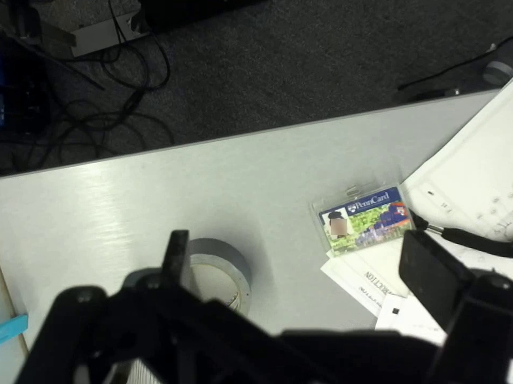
Question: For a person standing opposite the camera and facing it, which side of the card at [365, 218] is the tape on from their point of view, right or left?
Answer: right

Question: Tallying items from right to left across the image, does the tape get tallied before the card at [365, 218]?
Answer: no

